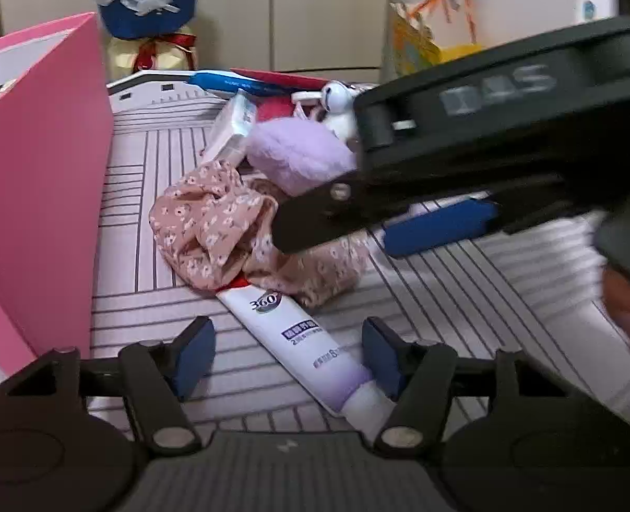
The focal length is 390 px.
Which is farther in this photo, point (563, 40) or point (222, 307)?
point (222, 307)

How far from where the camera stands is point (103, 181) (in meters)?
0.240

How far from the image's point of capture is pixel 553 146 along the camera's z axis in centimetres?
7.4

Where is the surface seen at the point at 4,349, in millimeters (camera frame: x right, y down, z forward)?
(-96, 31, 91)

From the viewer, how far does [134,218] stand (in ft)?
0.741

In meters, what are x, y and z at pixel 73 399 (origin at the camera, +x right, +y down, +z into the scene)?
(-0.047, 0.029, 0.063)

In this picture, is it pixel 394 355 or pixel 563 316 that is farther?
pixel 563 316

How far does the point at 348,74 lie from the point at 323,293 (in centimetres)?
105.0

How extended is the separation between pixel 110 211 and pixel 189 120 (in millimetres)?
149

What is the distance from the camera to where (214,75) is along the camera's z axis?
0.295 metres

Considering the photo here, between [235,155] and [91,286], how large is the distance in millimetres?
127

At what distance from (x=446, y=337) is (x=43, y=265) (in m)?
0.173

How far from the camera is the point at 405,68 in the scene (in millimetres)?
813

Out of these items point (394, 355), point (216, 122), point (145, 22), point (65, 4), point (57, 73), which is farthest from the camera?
point (65, 4)

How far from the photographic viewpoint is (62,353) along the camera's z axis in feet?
0.284

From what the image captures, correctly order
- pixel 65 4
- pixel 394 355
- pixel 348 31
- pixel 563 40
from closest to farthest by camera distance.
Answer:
pixel 563 40
pixel 394 355
pixel 65 4
pixel 348 31

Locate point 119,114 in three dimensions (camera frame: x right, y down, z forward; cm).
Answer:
(-19.7, -14.3, 34.1)

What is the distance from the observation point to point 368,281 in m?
0.201

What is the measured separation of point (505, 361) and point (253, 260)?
110mm

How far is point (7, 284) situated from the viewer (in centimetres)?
8.4

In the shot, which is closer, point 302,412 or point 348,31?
point 302,412

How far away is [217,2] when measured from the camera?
80.0 centimetres

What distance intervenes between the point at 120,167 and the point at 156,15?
50.2 centimetres
